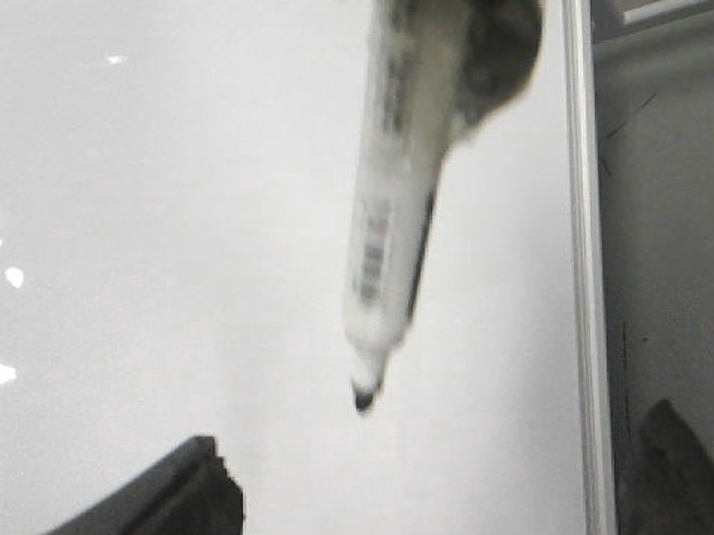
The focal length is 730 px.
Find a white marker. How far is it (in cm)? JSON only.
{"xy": [418, 38], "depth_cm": 11.0}
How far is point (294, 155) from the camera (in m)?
0.31
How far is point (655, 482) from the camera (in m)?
0.10
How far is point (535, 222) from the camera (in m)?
0.37
